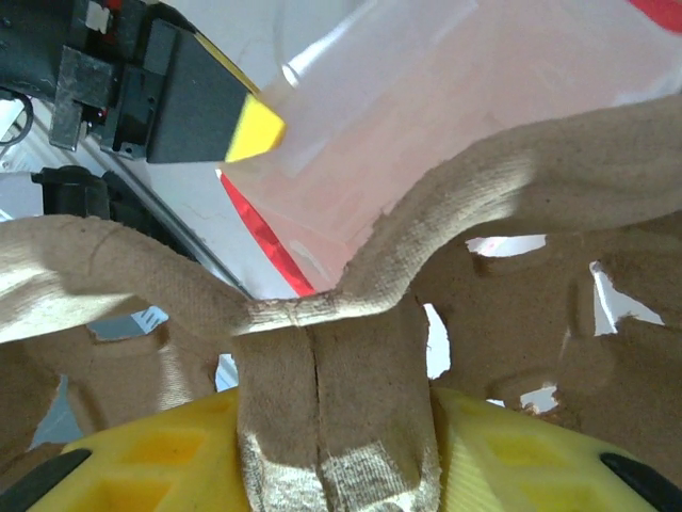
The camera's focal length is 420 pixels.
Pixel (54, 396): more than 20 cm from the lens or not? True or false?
False.
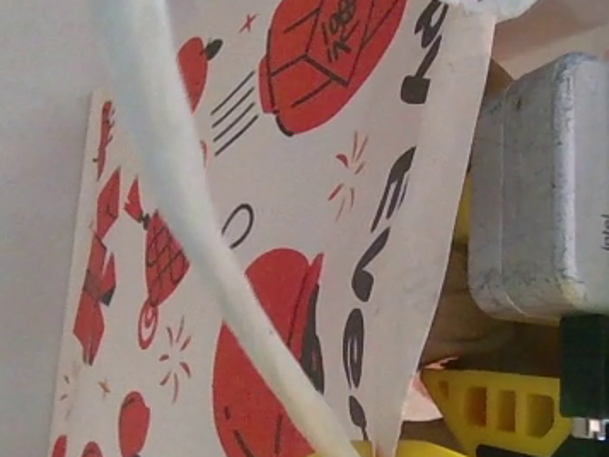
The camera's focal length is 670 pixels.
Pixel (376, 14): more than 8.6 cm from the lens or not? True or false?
True.
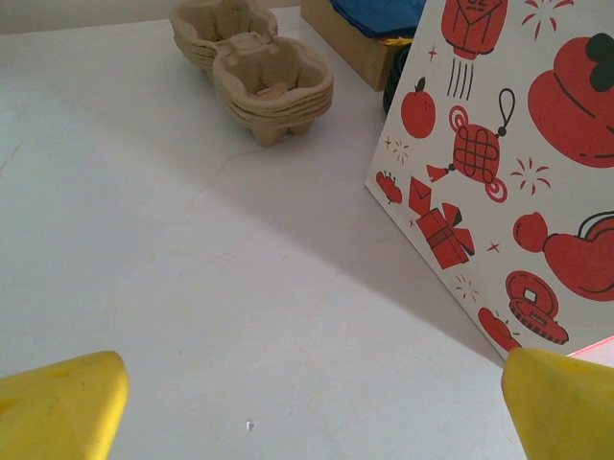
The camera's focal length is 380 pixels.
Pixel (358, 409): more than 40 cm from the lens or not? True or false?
False.
